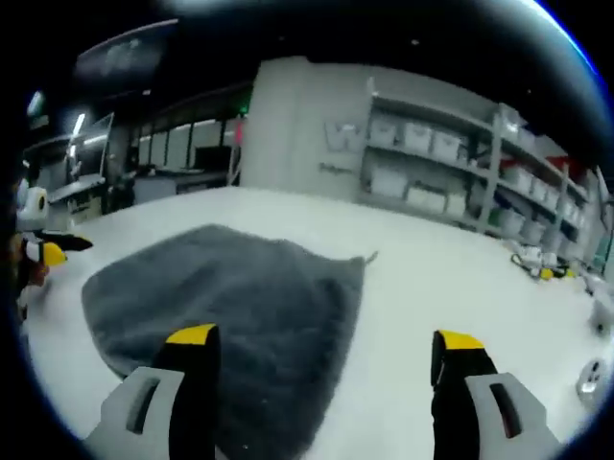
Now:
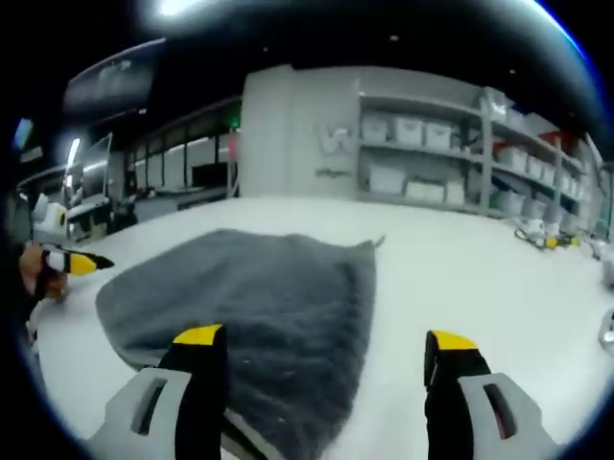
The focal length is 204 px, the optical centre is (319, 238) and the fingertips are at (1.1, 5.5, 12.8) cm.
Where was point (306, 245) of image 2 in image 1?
[293, 255]
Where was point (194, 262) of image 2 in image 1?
[181, 261]
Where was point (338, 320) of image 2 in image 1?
[312, 348]
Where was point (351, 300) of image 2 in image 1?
[330, 325]
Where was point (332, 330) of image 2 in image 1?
[305, 359]
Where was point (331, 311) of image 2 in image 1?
[307, 337]
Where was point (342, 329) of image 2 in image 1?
[316, 358]
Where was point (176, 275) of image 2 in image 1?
[162, 274]
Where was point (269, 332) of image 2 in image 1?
[242, 355]
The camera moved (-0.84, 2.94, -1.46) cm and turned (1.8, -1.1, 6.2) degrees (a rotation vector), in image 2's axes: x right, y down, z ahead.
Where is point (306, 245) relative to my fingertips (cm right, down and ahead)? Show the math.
Same point in image 1: (293, 255)
Lens distortion: small
Without the rotation = (293, 255) rotated by (-1.8, 1.1, -6.2) degrees = (299, 264)
Shift in y = 264 - 245 = 19 px
Pixels from centre = 264 - 238 = 26 px
Depth = (focal length · move down - pixels from centre · move ahead) / shift = (204 · 2.94 - 26 · (-1.46)) / 19 = (599.76 - (-37.96)) / 19 = 637.72 / 19 = 33.6 cm
Right of the camera = (x - centre x) · depth / focal length = (306 - 319) · 33.6 / 204 = -2.1 cm
Down from the camera = (y - centre y) · depth / focal length = (245 - 238) · 33.6 / 204 = 1.2 cm
From the fingertips = (right, down, depth) - fingertips = (-2.1, 1.2, 33.6) - (1.1, 5.5, 12.8) = (-3.2, -4.3, 20.8) cm
Is that point where the fingertips would close? no
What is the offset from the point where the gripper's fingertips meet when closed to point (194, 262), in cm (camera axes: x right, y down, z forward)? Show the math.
Same point in image 1: (181, 261)
Lens distortion: too large to triangulate
Estimated depth ≈ 26.0 cm
Right of the camera ≈ -18.6 cm
Down from the camera ≈ 3.4 cm
From the fingertips = (right, down, depth) - fingertips = (-18.6, 3.4, 26.0) - (1.1, 5.5, 12.8) = (-19.7, -2.1, 13.2) cm
Is that point where the fingertips would close? no
